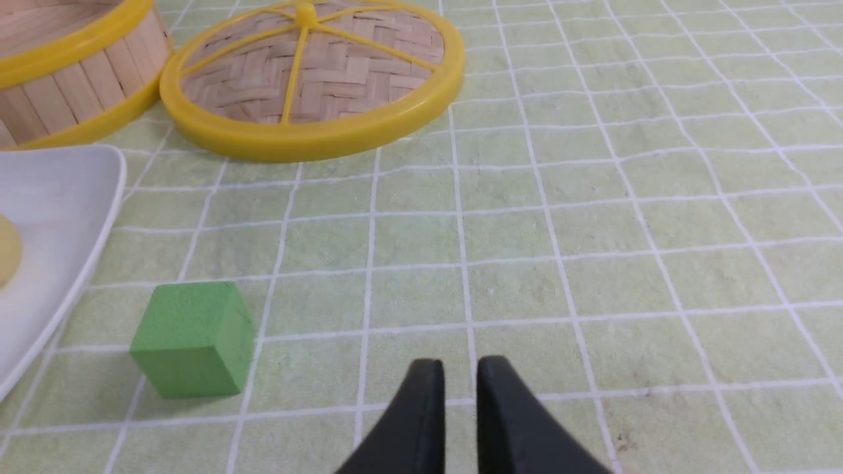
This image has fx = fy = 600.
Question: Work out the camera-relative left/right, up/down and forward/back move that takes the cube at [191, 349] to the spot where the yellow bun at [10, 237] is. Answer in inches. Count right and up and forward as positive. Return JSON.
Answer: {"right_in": -4.7, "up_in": 1.7, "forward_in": 2.7}

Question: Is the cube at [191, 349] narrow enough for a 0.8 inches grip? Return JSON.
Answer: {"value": false}

